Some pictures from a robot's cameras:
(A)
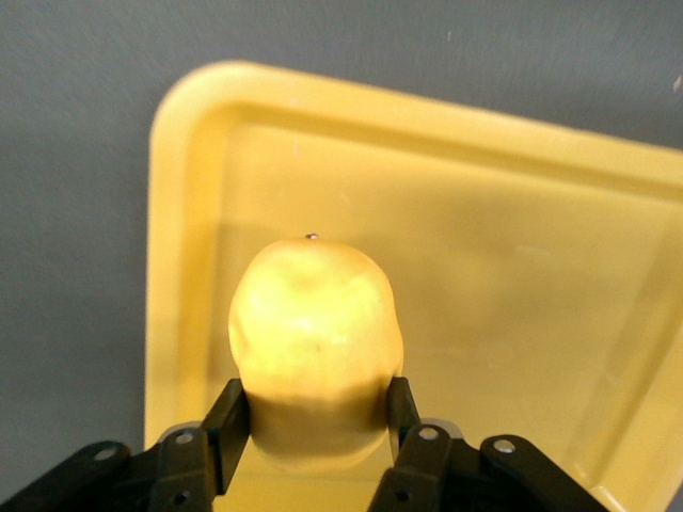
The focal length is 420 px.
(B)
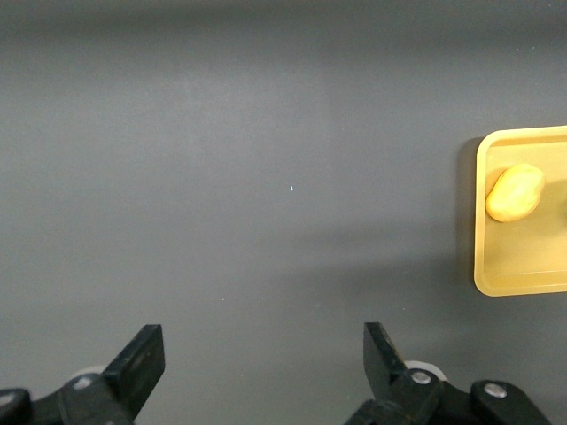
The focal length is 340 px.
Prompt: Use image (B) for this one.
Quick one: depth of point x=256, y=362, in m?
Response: Depth: 0.596 m.

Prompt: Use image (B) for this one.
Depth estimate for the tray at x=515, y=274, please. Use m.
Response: I'd say 0.571 m.

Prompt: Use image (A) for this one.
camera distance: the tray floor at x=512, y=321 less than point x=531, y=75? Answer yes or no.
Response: No

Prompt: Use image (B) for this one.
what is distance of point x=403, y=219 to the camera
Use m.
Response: Depth: 0.557 m.

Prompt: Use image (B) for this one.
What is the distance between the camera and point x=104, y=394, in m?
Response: Estimated at 0.099 m.

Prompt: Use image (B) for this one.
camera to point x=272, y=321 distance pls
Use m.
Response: Around 0.585 m.

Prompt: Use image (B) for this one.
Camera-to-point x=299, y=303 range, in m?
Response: Depth: 0.579 m.

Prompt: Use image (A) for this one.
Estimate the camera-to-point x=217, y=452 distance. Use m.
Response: Depth: 0.120 m.

